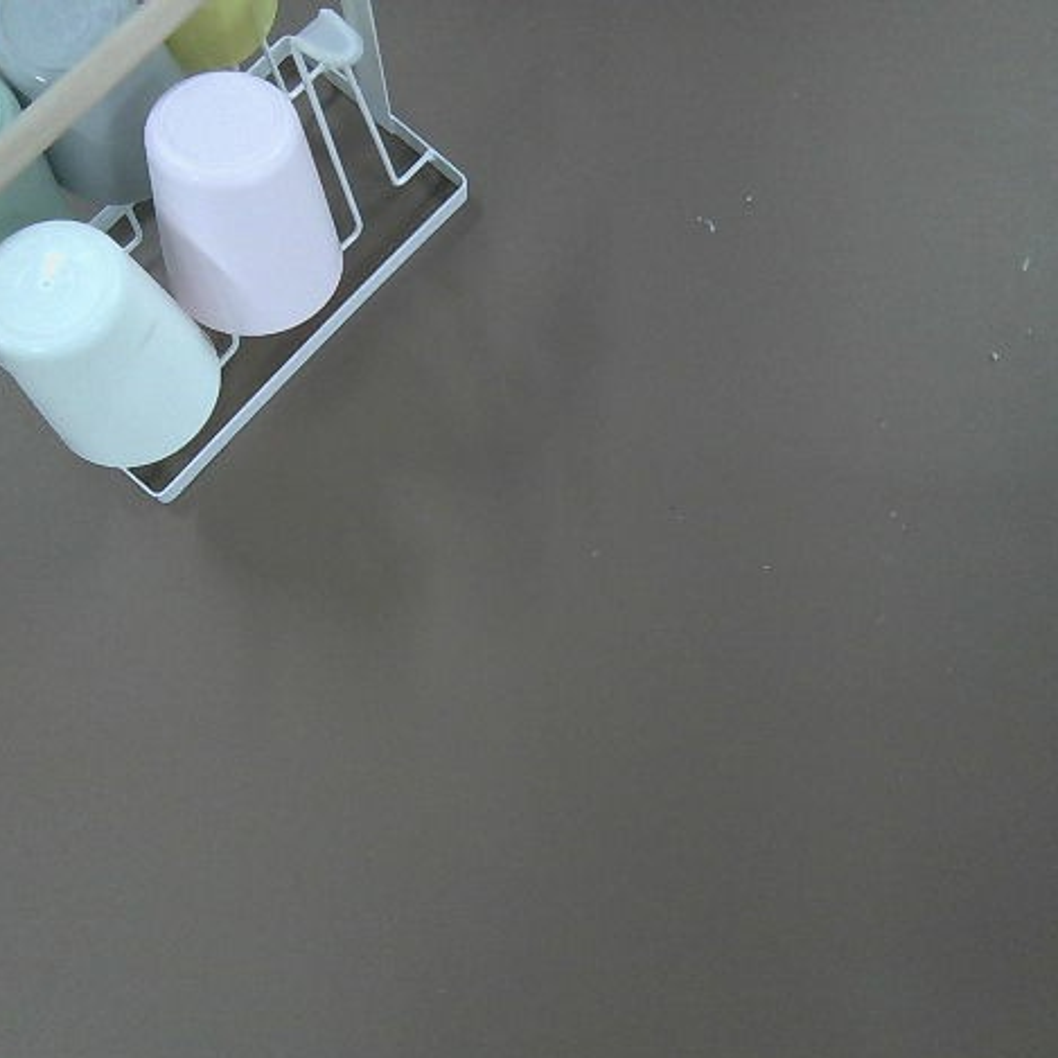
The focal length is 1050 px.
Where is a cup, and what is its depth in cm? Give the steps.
Position in the image: (244, 215)
Edge pixels: (207, 73), (272, 333)
Span in pixels = √((272 − 207)² + (333 − 73)²) = 268 px
Actual span ≈ 10.3 cm
Depth = focal length × actual span ÷ span in pixels = 1050 × 10.3 ÷ 268 = 40.4 cm
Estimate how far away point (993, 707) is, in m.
0.502
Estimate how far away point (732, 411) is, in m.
0.532
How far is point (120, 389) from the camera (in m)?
0.400
